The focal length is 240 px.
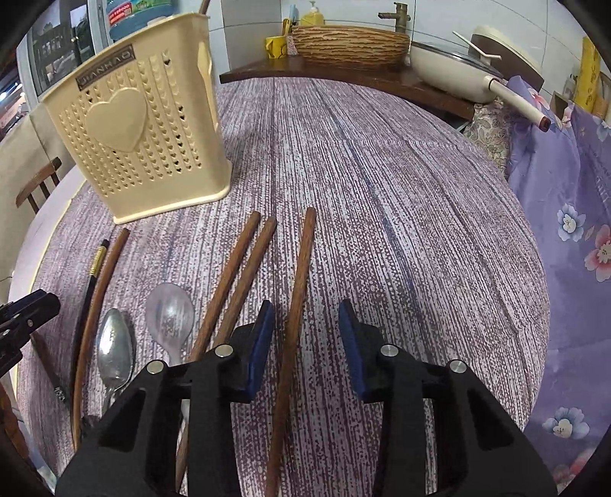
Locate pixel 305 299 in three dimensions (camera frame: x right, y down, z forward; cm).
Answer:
(0.0, 3.1, 13.7)

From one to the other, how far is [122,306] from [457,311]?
0.773 feet

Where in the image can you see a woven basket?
[349,42]

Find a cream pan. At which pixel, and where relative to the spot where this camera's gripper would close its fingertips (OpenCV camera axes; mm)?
[451, 69], offset (344, -458, 227)

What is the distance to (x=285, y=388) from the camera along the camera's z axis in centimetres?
10.5

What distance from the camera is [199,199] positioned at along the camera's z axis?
18.8 cm

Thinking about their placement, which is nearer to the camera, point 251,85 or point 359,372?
point 359,372

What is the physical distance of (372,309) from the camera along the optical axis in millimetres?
131

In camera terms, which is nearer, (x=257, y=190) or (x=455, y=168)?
(x=257, y=190)

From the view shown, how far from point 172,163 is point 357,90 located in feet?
1.31

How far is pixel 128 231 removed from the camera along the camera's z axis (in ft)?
0.57

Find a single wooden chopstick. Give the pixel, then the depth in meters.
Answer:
(298,291), 0.139 meters

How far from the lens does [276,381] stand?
0.11 m

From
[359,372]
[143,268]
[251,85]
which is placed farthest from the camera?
[251,85]

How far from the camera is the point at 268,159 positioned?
225 mm

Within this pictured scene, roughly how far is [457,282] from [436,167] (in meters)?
0.14

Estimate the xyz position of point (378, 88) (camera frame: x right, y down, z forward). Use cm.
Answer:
(18.6, -40.6, 48.6)

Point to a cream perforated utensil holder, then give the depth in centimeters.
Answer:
(141, 134), 12.4 centimeters

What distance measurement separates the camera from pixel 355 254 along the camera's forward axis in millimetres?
156

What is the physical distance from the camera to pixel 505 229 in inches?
6.55

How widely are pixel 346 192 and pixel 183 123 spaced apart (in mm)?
140
